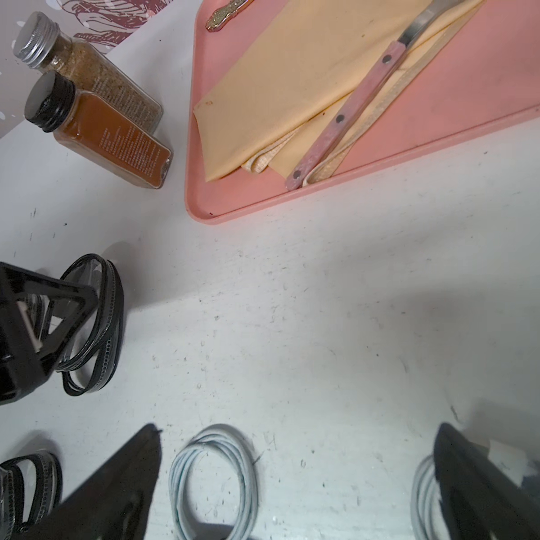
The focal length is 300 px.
Q: What translation of the gripper, in its own frame, lands the fingertips on the pink tray seen at (x=523, y=93)?
A: right: 12.7 cm, then up: 9.3 cm, then forward: 13.3 cm
Q: How far should the hand move laterally to line up with the yellow napkin seen at (x=289, y=84)?
A: left: 0.9 cm
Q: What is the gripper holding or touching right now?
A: Nothing that can be seen
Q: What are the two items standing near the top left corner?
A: Spice bottles
Q: How far ahead of the fingertips is the yellow napkin seen at (x=289, y=84), measured along the gripper's pointing direction?
A: 21.9 cm
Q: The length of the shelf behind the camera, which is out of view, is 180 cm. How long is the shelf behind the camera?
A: The shelf behind the camera is 180 cm long.
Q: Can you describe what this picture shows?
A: A scuffed white surface holds a pink tray with a folded yellow-orange cloth and a pink-handled utensil, two spice bottles, and coiled black and light grey cords, with dark gripper fingers at the bottom edge.
